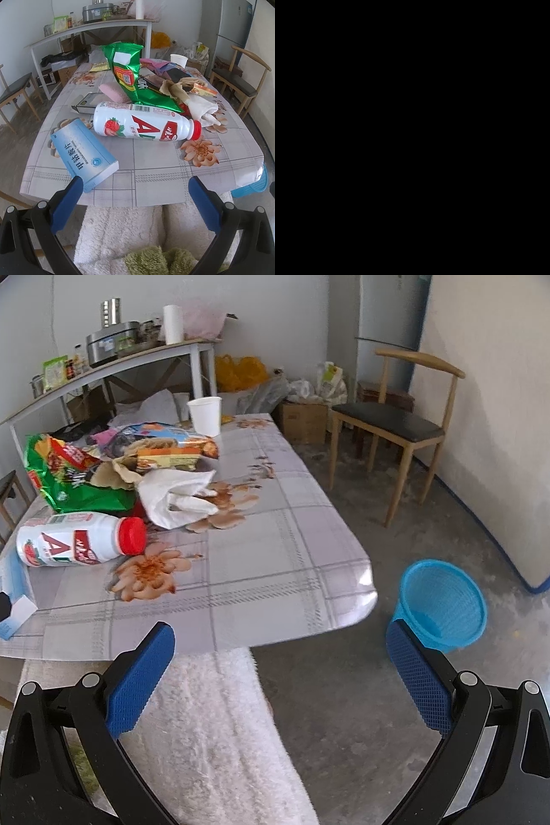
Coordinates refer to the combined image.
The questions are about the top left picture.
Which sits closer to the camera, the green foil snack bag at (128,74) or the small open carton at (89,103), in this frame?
green foil snack bag

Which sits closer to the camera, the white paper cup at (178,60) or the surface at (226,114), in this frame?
surface at (226,114)

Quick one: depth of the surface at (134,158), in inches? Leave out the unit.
8.8

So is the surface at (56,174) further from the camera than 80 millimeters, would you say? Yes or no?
Yes

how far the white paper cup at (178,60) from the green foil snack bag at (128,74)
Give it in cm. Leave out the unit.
36.7

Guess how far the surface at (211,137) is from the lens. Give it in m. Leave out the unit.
0.261

